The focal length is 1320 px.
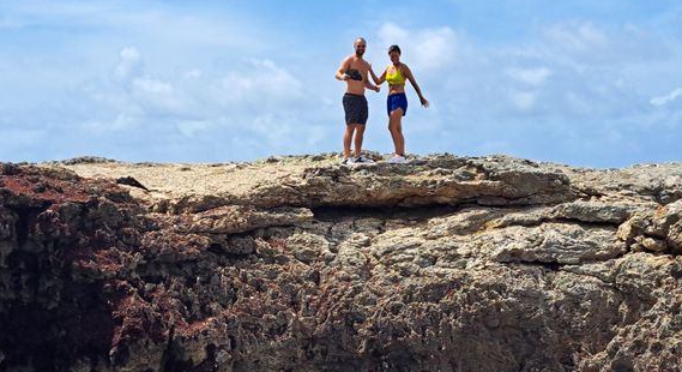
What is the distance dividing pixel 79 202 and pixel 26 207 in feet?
2.84

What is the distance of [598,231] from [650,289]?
159 cm

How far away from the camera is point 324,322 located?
21.4 metres

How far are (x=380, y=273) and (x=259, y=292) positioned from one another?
6.68 feet

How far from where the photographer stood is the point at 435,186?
23102 millimetres

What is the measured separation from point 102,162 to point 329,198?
636 cm

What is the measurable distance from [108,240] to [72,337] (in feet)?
6.25

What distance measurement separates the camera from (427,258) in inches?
867

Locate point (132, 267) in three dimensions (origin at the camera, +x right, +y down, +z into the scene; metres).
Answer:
(-3.40, 1.32, 21.48)

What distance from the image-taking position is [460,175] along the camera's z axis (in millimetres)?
23261

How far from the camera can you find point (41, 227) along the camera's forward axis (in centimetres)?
2132

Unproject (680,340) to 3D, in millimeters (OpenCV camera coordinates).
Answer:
(5246, 2382, 20407)

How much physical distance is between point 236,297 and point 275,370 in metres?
1.41

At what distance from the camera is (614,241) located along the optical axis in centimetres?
2190

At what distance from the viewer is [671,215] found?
70.4 feet

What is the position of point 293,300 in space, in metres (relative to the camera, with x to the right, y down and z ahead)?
(-0.79, 1.88, 21.67)

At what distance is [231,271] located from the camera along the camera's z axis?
71.9 feet

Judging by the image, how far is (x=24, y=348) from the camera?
20536 millimetres
